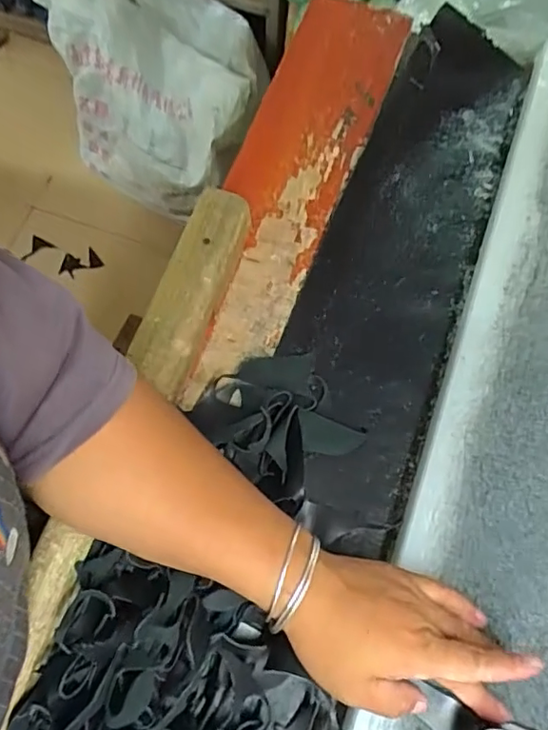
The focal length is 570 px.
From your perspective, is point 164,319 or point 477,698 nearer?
point 477,698

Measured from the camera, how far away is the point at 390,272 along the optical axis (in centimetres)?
51.8

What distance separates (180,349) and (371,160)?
0.868 ft

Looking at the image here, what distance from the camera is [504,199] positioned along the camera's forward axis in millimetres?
524

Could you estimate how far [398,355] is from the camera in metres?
0.489

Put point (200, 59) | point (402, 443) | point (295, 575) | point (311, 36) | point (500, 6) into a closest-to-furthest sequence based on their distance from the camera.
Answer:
point (295, 575)
point (402, 443)
point (311, 36)
point (500, 6)
point (200, 59)

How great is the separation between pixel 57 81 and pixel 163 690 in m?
1.676

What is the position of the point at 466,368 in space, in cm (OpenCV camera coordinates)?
(15.2, 0.4, 44.9)

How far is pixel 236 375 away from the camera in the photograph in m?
0.454

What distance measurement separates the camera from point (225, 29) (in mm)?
1317

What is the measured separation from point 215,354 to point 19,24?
5.003 feet

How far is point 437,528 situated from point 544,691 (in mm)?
121

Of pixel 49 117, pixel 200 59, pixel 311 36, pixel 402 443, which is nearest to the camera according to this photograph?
pixel 402 443

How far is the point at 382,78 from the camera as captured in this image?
1.848 ft

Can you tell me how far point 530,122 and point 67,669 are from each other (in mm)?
584

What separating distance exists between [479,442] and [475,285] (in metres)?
0.137

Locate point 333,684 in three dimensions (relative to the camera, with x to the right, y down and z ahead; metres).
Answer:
(0.035, 0.189, 0.327)

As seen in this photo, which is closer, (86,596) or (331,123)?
(86,596)

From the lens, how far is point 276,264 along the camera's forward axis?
50.1 centimetres

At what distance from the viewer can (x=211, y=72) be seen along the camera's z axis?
1288 mm

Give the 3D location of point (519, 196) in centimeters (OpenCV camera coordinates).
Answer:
(22.1, -15.1, 52.0)

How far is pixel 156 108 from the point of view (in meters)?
1.328

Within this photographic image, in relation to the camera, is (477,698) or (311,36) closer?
(477,698)
